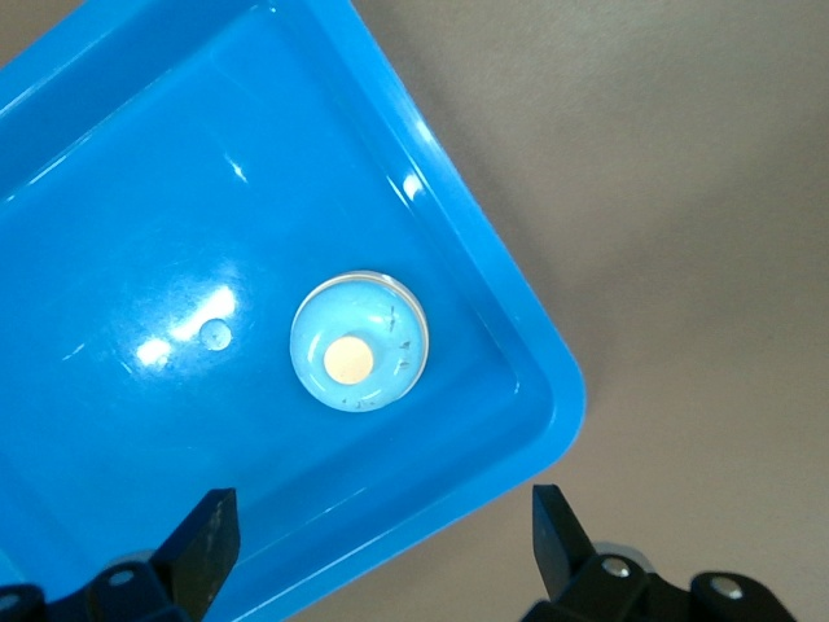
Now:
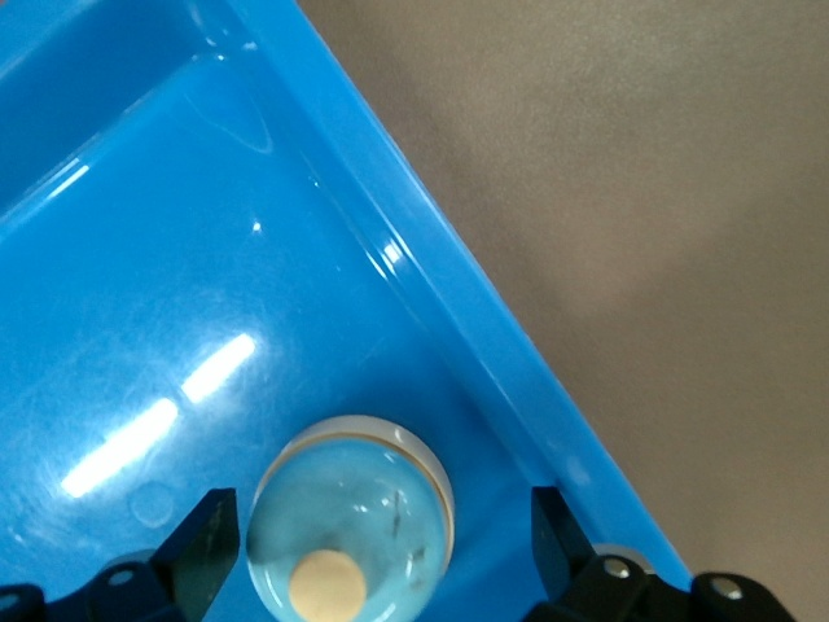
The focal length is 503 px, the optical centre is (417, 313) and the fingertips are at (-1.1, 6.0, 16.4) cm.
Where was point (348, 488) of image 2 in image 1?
[361, 303]
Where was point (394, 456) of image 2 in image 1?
[389, 290]
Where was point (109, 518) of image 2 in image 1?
[184, 345]
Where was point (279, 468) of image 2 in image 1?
[315, 294]
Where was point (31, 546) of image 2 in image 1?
[128, 364]
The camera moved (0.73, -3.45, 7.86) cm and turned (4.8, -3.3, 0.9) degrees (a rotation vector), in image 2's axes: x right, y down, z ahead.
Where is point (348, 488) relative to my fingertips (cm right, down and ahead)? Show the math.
Same point in image 1: (361, 303)
Lens distortion: small
Corrected for the turn = (361, 303) rotated by (-4.8, 3.3, -0.9) degrees = (390, 346)
Parallax in y = 346 - 488 = -142 px
Pixels from centre = 346 - 313 = 33 px
Depth = (focal length * move down - pixels from centre * move ahead) / parallax = (503 * (-3.45) - 33 * 7.86) / (-142) = (-1735.35 - 259.38) / (-142) = -1994.73 / (-142) = 14.0 cm
Right of the camera = (x - centre x) * depth / focal length = (348 - 417) * 14.0 / 503 = -1.9 cm
Down from the camera = (y - centre y) * depth / focal length = (488 - 313) * 14.0 / 503 = 4.9 cm
Offset = (right, down, depth) - fingertips = (-1.9, 4.9, 14.0) - (-1.1, 6.0, 16.4) = (-0.8, -1.1, -2.4) cm
Between the fingers? maybe
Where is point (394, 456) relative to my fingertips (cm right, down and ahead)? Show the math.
Same point in image 1: (389, 290)
Lens distortion: small
Corrected for the turn = (389, 290) rotated by (-4.8, 3.3, -0.9) degrees = (418, 332)
Parallax in y = 332 - 456 = -124 px
Pixels from centre = 332 - 313 = 19 px
Depth = (focal length * move down - pixels from centre * move ahead) / parallax = (503 * (-3.45) - 19 * 7.86) / (-124) = (-1735.35 - 149.34) / (-124) = -1884.69 / (-124) = 15.2 cm
Right of the camera = (x - centre x) * depth / focal length = (394 - 417) * 15.2 / 503 = -0.7 cm
Down from the camera = (y - centre y) * depth / focal length = (456 - 313) * 15.2 / 503 = 4.3 cm
Offset = (right, down, depth) - fingertips = (-0.7, 4.3, 15.2) - (-1.1, 6.0, 16.4) = (0.4, -1.7, -1.2) cm
Between the fingers? maybe
